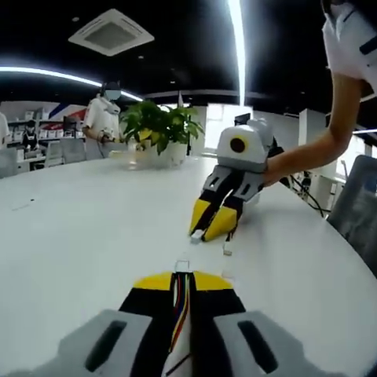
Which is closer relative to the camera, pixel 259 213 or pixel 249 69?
pixel 259 213

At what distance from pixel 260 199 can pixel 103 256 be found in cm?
34.7

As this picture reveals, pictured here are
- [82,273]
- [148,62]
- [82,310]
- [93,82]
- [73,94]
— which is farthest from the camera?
[73,94]

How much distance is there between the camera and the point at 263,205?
0.328 meters

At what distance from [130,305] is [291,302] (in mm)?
120

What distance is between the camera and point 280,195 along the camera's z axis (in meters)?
0.431

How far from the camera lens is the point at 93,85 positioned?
3.776 m

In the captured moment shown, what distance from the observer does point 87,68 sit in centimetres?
284.4

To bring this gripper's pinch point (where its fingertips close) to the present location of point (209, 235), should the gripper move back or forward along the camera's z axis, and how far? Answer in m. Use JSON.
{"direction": "forward", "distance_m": 0.058}

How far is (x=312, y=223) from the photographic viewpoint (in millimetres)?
242

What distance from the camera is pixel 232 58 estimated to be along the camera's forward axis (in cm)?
268.5

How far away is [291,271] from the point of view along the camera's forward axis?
12.8 centimetres

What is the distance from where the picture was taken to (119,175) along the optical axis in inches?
21.64

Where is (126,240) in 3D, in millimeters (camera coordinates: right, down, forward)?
(-70, 58, 170)

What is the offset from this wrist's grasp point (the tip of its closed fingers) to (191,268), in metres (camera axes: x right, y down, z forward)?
(0.009, 0.017, 0.015)

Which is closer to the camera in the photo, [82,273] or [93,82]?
[82,273]

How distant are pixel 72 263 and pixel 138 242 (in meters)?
0.077

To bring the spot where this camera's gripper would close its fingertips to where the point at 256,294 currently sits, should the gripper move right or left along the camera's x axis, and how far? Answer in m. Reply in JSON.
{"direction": "right", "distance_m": 0.060}

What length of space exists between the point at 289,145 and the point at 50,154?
6558 mm

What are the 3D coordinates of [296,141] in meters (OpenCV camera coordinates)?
(3.786, -1.682, 4.797)

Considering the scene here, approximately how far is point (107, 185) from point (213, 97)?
5.997 m

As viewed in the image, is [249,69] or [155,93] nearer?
[249,69]

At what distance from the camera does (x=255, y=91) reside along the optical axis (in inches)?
159.96

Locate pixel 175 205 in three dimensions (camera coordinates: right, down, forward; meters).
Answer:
(-0.023, 0.030, 0.296)

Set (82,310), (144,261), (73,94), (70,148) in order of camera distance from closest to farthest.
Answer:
(82,310), (144,261), (70,148), (73,94)

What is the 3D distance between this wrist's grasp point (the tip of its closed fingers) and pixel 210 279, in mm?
39

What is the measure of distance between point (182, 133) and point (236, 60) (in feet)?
11.286
